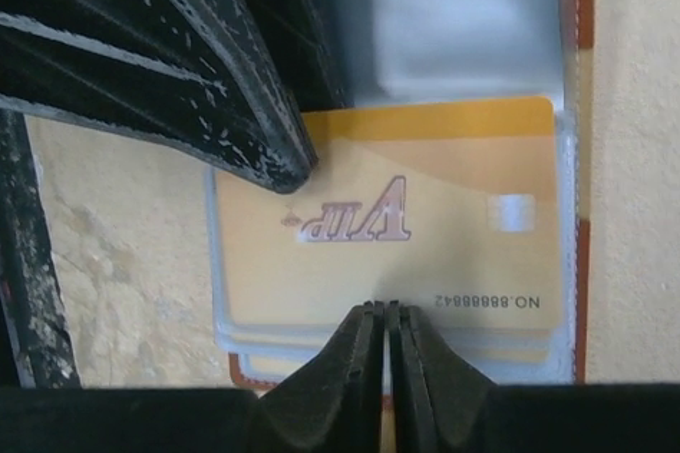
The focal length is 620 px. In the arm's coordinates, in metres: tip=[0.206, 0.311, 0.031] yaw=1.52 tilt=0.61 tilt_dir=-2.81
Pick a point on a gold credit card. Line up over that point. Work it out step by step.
Gold credit card: at (416, 224)
Going straight down, the gripper lands at: (410, 291)
Gap right in the picture ≈ 0.007 m
Gap up in the picture ≈ 0.025 m
Picture right, in the arm's axes = (cos(yaw), sin(yaw)) = (cos(1.52), sin(1.52)) = (0.051, 0.999)
Picture up, in the arm's axes = (-sin(yaw), cos(yaw)) = (-0.999, 0.051)
Move = gap right × picture right + gap up × picture up = 0.007 × (0.051, 0.999) + 0.025 × (-0.999, 0.051) = (-0.025, 0.008) m
Goal = tip + move = (0.206, 0.311) + (-0.025, 0.008) = (0.181, 0.319) m
Length of the move = √((-0.025)² + 0.008²) = 0.026 m
Lined up before moving (within 0.02 m)? 0.026 ≥ 0.02, so no
